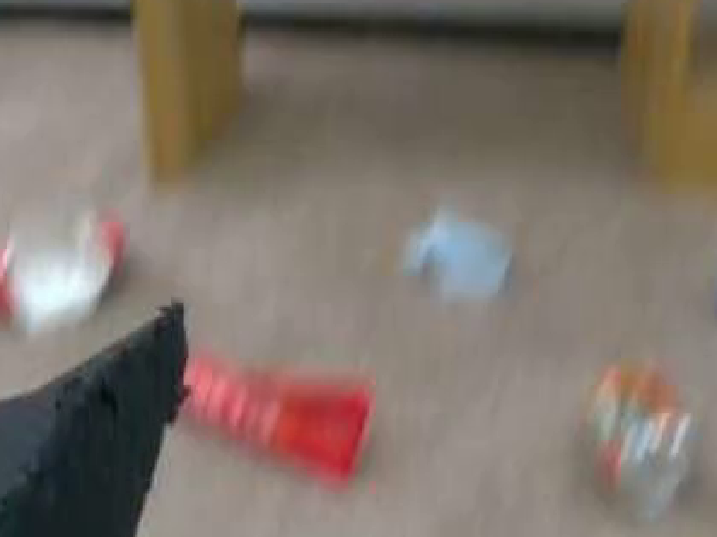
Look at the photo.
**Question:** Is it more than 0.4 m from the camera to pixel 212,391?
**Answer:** yes

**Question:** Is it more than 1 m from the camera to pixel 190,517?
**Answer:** no

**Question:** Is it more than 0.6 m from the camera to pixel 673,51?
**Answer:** yes

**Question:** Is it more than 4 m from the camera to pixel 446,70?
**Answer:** no

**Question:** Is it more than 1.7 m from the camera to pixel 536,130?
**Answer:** no

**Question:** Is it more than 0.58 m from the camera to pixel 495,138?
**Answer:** yes

